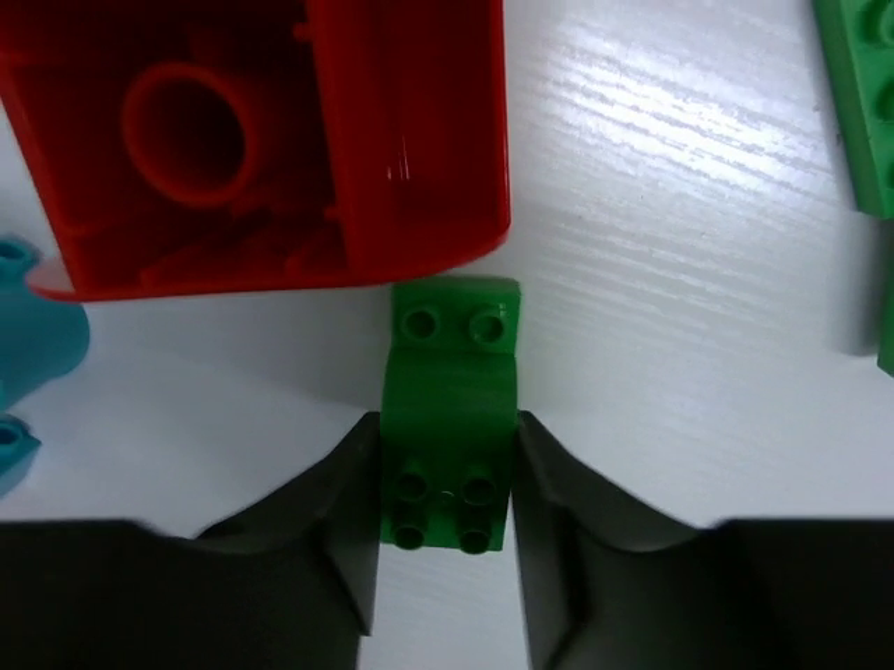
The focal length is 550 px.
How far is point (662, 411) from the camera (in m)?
0.153
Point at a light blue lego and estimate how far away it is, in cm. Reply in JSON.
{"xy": [45, 334], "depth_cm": 13.6}
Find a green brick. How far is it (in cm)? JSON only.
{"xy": [451, 383], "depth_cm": 13.0}
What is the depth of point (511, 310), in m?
0.133
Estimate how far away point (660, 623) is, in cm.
5.0
